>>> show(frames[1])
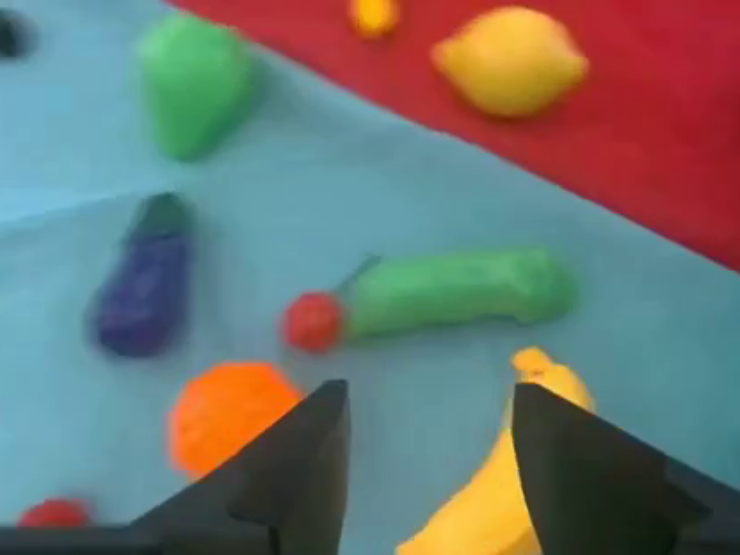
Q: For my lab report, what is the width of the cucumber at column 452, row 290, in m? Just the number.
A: 0.028
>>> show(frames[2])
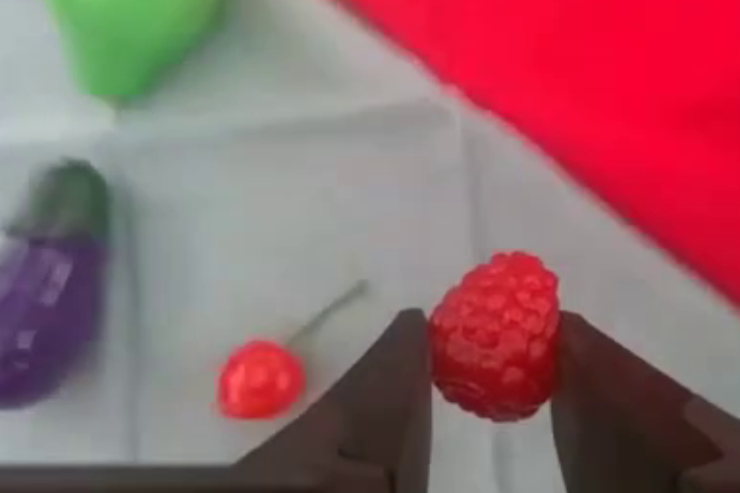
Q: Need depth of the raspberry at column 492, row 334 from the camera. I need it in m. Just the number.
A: 0.097
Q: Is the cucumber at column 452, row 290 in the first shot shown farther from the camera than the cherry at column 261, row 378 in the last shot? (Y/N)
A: Y
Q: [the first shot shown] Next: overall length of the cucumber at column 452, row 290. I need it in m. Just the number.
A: 0.093
